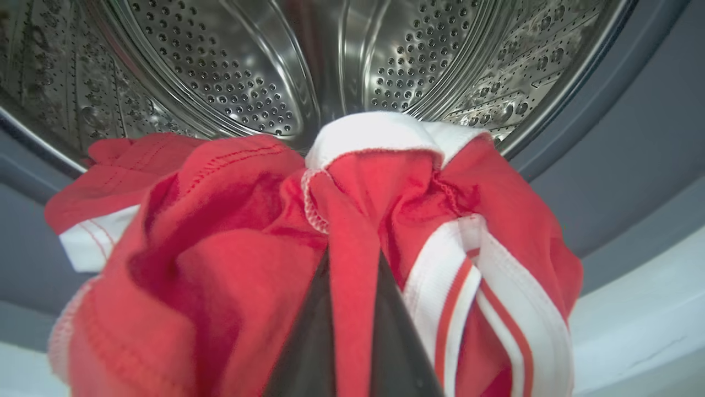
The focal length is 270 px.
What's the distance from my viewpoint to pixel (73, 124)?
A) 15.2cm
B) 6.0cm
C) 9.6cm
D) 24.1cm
D
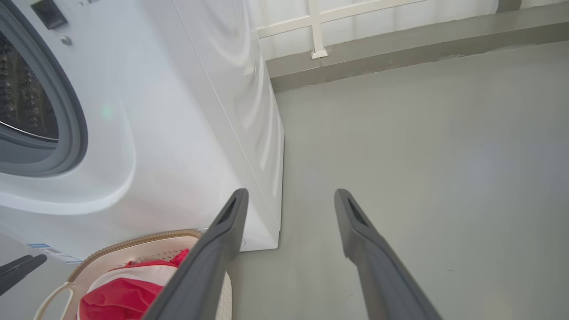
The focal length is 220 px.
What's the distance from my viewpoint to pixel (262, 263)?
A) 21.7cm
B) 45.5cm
B
